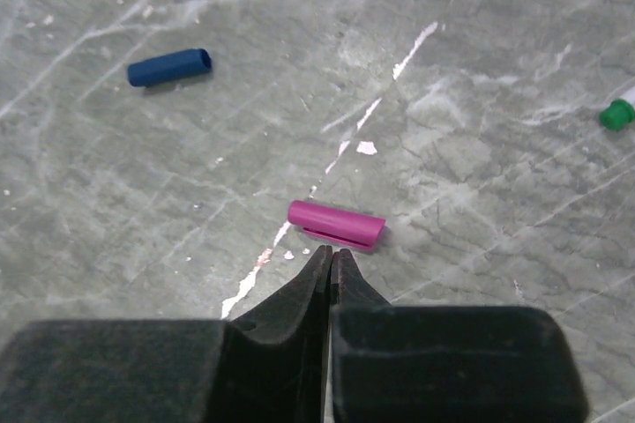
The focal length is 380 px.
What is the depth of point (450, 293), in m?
0.159
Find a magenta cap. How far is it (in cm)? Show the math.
Position in the image: (343, 226)
Endpoints: (287, 215), (378, 235)
Size in pixels = √((378 - 287)² + (235 - 215)²) = 93 px
Physical size ≈ 4.1 cm
Depth = focal length · physical size / size in pixels = 380 · 4.1 / 93 = 16.8 cm
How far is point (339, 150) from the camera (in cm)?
17.4
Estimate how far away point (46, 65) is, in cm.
21.8
